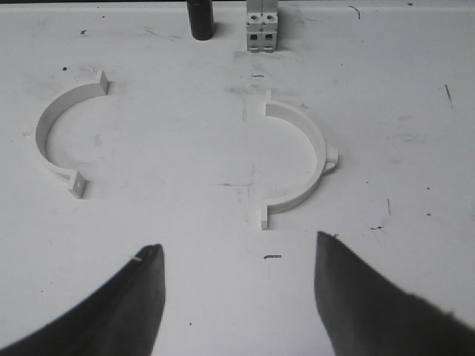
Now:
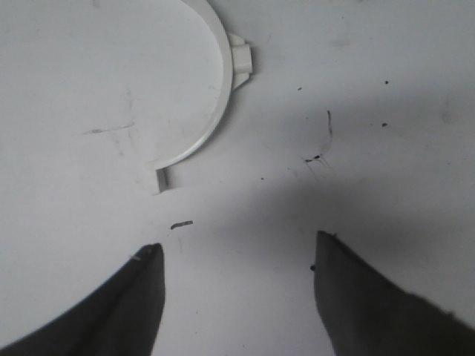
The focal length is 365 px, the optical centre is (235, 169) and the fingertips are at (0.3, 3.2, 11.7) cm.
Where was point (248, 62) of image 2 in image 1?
[336, 157]
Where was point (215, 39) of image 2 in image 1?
[312, 146]
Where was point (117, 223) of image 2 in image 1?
[225, 247]
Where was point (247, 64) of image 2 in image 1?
[335, 158]
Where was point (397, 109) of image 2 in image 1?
[437, 206]
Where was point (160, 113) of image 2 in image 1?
[271, 180]
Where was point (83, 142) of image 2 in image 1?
[216, 190]
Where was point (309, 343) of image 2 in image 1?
out of view
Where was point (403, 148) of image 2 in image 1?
[444, 233]
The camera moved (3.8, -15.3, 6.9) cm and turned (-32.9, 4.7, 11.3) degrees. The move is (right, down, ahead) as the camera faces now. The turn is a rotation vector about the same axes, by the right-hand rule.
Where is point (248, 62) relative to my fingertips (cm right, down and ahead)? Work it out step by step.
In image 1: (336, 157)
Lens distortion: small
Corrected for the turn = (336, 157) rotated by (32.9, -4.7, -11.3) degrees = (294, -103)
Parallax in y = -103 − 62 = -165 px
Pixels from centre = -103 − 169 = -272 px
Depth = (focal length × move down − pixels from centre × move ahead) ÷ parallax = (365 × (-15.3) − (-272) × 6.9) ÷ (-165) = (-5584.5 − (-1876.8)) ÷ (-165) = -3707.7 ÷ (-165) = 22.5 cm
Right of the camera = (x − centre x) × depth ÷ focal length = (248 − 235) × 22.5 ÷ 365 = 0.8 cm
Down from the camera = (y − centre y) × depth ÷ focal length = (62 − 169) × 22.5 ÷ 365 = -6.6 cm
Offset = (right, down, depth) − fingertips = (0.8, -6.6, 22.5) − (0.3, 3.2, 11.7) = (0.5, -9.8, 10.8) cm
Is that point where the fingertips would close? no
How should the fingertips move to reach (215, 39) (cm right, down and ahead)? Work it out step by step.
In image 1: (312, 146)
Lens distortion: small
Corrected for the turn = (312, 146) rotated by (32.9, -4.7, -11.3) degrees = (264, -114)
Parallax in y = -114 − 39 = -153 px
Pixels from centre = -114 − 169 = -283 px
Depth = (focal length × move down − pixels from centre × move ahead) ÷ parallax = (365 × (-15.3) − (-283) × 6.9) ÷ (-153) = (-5584.5 − (-1952.7)) ÷ (-153) = -3631.8 ÷ (-153) = 23.7 cm
Right of the camera = (x − centre x) × depth ÷ focal length = (215 − 235) × 23.7 ÷ 365 = -1.3 cm
Down from the camera = (y − centre y) × depth ÷ focal length = (39 − 169) × 23.7 ÷ 365 = -8.4 cm
Offset = (right, down, depth) − fingertips = (-1.3, -8.4, 23.7) − (0.3, 3.2, 11.7) = (-1.6, -11.6, 12.0) cm
Is that point where the fingertips would close? no
